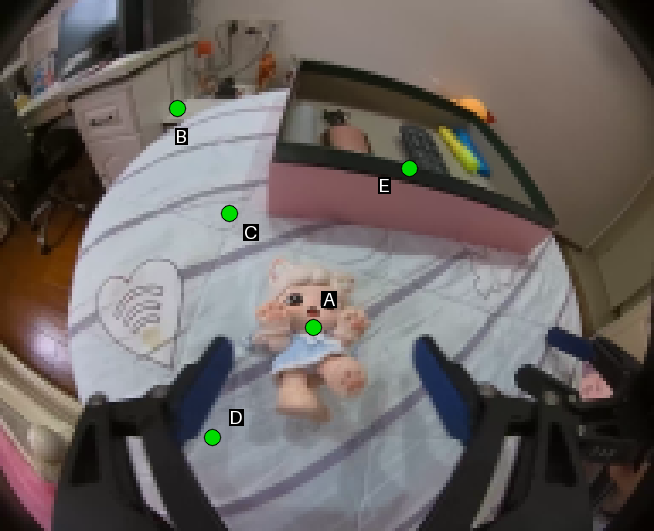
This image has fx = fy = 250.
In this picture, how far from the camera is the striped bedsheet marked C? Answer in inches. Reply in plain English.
That's 6.4 inches.
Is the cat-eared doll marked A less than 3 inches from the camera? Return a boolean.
false
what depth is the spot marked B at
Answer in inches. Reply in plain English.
Depth: 28.7 inches.
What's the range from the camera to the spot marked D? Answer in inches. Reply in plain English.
I'd estimate 3.7 inches.
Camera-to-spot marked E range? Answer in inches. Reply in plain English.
5.6 inches or so.
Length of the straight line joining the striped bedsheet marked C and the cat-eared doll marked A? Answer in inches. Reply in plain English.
approx 4.1 inches
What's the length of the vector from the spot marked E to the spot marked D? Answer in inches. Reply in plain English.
approx 7.4 inches
